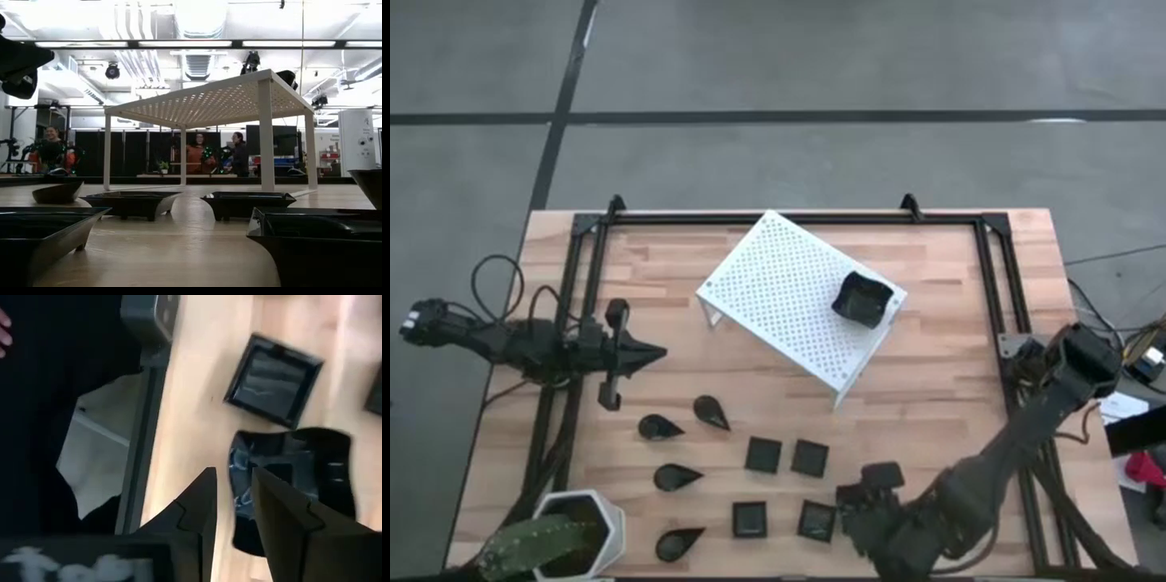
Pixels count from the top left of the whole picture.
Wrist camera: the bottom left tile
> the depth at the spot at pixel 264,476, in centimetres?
9.4 cm.
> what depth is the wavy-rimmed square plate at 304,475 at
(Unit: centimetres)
19.7 cm.
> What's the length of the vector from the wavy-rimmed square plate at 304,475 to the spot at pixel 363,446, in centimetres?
5.8 cm.
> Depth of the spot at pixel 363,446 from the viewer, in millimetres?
200 mm.
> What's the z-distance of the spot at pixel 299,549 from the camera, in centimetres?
6.3 cm.
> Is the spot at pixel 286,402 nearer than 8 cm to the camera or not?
Nope.
